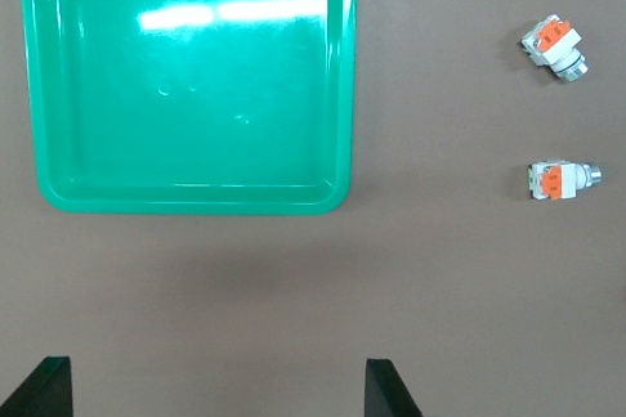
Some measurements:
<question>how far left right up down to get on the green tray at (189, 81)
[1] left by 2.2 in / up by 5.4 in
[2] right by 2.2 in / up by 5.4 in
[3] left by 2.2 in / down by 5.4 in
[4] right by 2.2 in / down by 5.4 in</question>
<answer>1</answer>
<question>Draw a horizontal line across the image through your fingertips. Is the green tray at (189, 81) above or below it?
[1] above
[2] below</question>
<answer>1</answer>
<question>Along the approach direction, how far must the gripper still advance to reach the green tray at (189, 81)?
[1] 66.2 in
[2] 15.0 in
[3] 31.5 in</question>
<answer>2</answer>
